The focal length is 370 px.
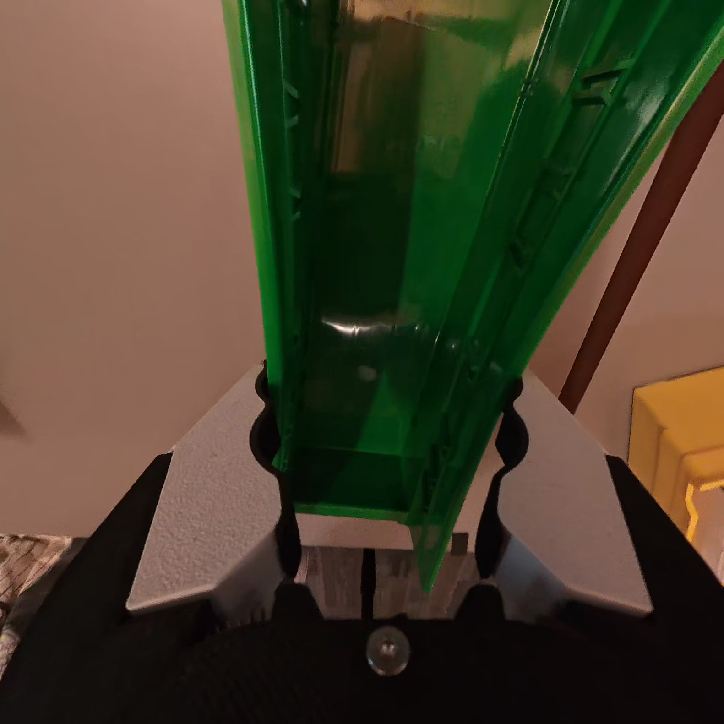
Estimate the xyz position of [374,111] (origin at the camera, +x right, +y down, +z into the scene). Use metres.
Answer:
(0.006, -0.107, 0.170)

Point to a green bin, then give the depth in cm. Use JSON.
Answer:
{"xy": [391, 238], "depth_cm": 19.4}

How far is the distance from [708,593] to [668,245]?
0.24 meters

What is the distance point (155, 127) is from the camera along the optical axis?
8.31 inches

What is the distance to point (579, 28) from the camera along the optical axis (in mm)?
128

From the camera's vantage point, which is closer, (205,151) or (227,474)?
(227,474)

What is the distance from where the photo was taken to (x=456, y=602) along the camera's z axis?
147.4cm

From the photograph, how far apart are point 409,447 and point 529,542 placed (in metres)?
0.18

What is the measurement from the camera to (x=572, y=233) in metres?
0.11

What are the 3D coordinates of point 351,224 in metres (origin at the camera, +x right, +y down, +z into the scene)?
(-0.004, -0.067, 0.192)

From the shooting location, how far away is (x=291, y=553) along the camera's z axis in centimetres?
7.5

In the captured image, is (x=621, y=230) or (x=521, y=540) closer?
(x=521, y=540)

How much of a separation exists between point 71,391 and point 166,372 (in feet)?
0.28

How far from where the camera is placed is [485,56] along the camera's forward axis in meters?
0.16

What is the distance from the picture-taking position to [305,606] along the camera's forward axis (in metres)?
0.06

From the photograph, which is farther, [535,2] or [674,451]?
[674,451]

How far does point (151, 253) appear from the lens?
24.8 cm

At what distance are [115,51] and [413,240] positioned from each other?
164 mm
